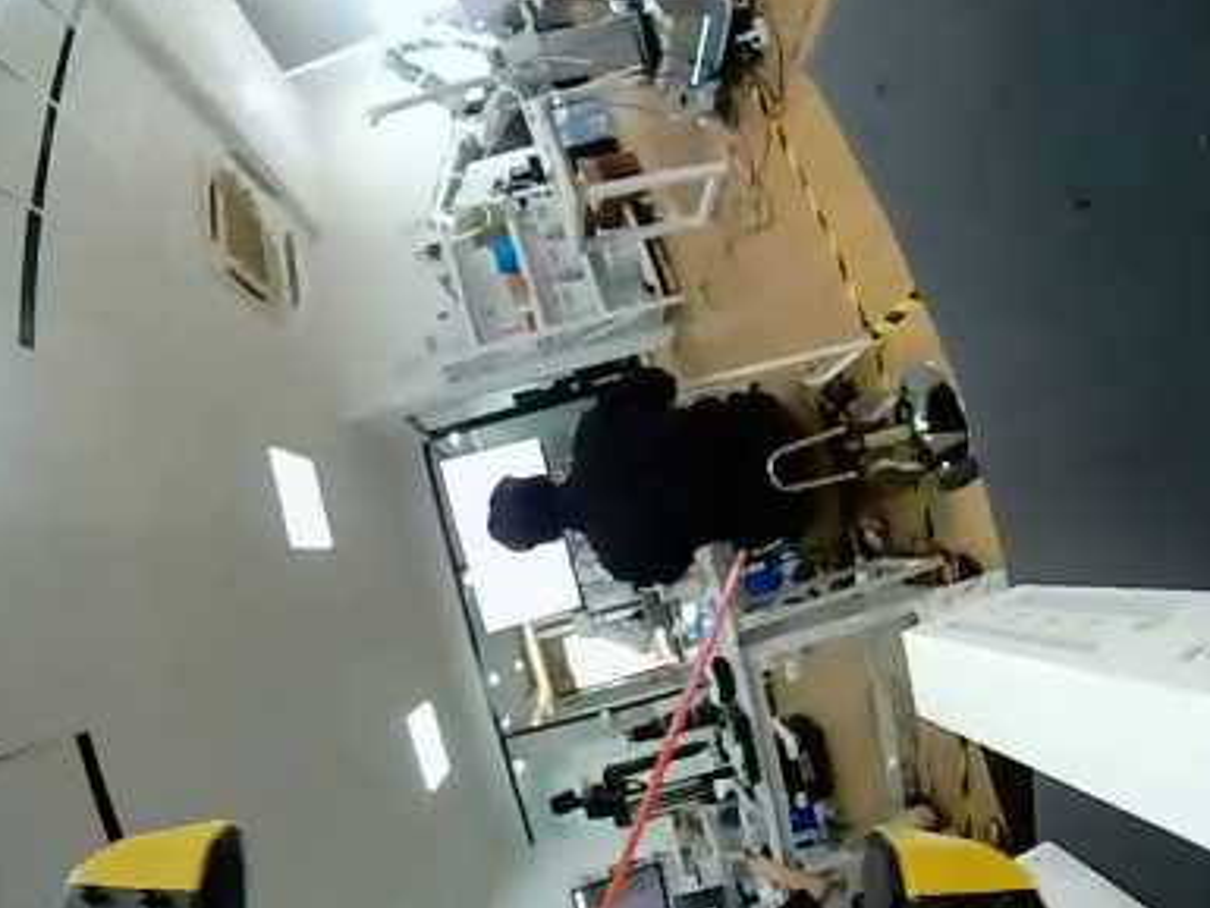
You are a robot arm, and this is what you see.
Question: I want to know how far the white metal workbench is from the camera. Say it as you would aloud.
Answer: One thousand eight hundred ninety-eight millimetres.

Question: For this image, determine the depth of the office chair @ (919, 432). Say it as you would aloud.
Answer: One thousand six hundred sixty-four millimetres.

